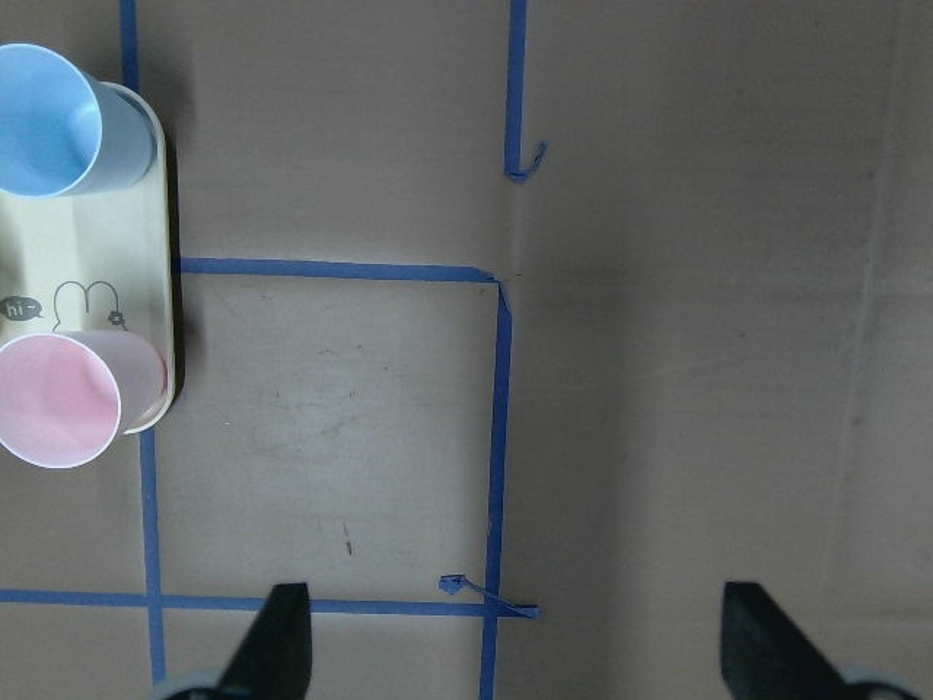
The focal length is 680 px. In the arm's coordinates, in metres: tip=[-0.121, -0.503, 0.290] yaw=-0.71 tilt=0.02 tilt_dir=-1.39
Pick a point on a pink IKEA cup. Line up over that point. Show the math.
Pink IKEA cup: at (79, 387)
Spot straight below the gripper: (484, 382)
Offset right in the image ≈ -0.265 m
Offset up in the image ≈ 0.006 m
Image right, in the arm's axes = (cos(yaw), sin(yaw)) = (cos(-0.71), sin(-0.71)) = (0.758, -0.652)
Image up, in the arm's axes = (-sin(yaw), cos(yaw)) = (0.652, 0.758)
Move = offset right · image right + offset up · image up = -0.265 · (0.758, -0.652) + 0.006 · (0.652, 0.758) = (-0.197, 0.177) m
Target = tip + move = (-0.121, -0.503) + (-0.197, 0.177) = (-0.318, -0.326) m
Length of the move = √((-0.197)² + 0.177²) = 0.265 m
Already lined up (within 0.02 m)? 0.265 ≥ 0.02, so no
